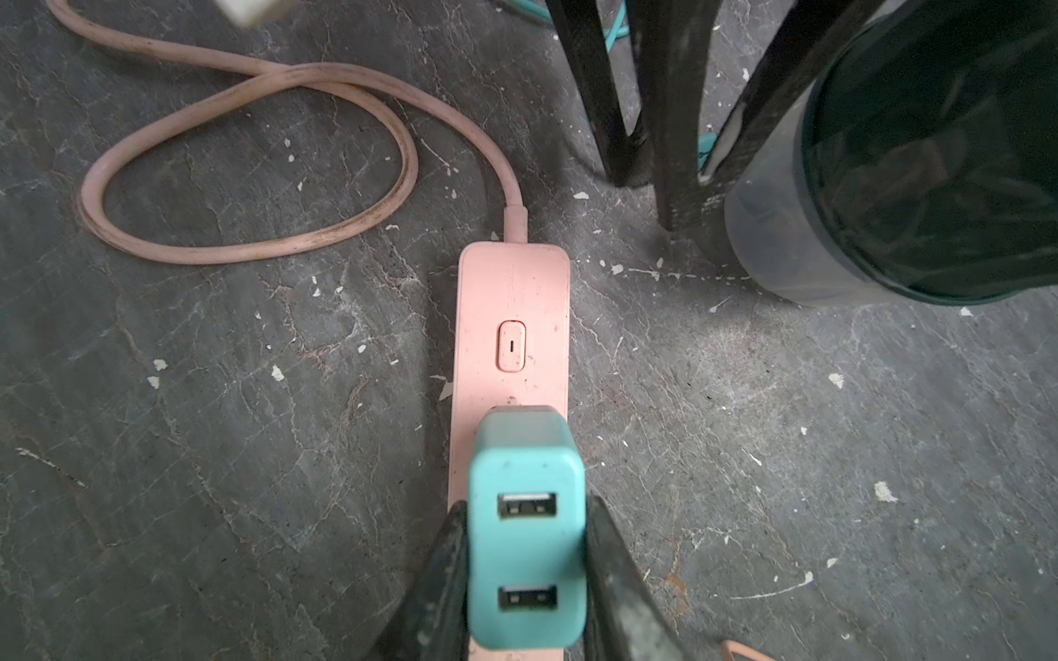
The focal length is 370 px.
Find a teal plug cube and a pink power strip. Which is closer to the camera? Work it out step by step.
Teal plug cube: at (527, 590), depth ≈ 7.8 cm
Pink power strip: at (512, 306), depth ≈ 14.2 cm
Depths: 7.8 < 14.2
Closer: teal plug cube
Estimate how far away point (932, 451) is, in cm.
17.1
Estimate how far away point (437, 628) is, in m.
0.064
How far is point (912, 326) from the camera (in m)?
0.176
